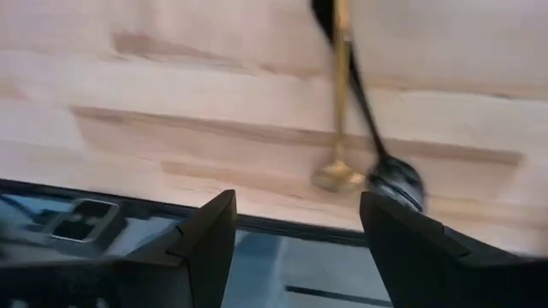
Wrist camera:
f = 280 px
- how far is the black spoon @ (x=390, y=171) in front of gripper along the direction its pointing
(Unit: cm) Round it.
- 8 cm
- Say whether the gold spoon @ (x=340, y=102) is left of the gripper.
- no
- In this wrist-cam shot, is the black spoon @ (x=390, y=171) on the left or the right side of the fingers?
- right
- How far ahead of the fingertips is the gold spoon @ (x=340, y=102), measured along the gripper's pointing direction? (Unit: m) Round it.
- 0.09 m
